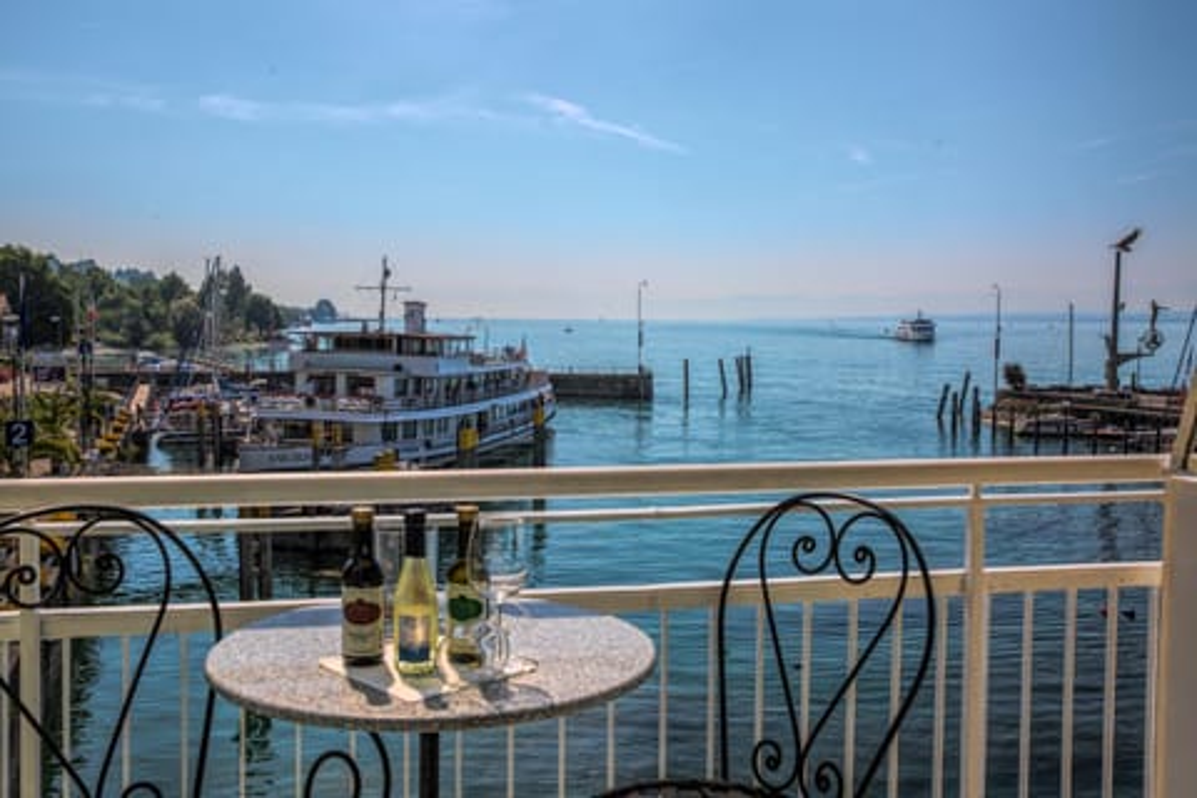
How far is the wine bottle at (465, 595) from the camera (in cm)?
149.3
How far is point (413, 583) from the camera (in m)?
1.449
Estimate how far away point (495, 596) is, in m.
1.527
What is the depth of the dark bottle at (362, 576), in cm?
147.0
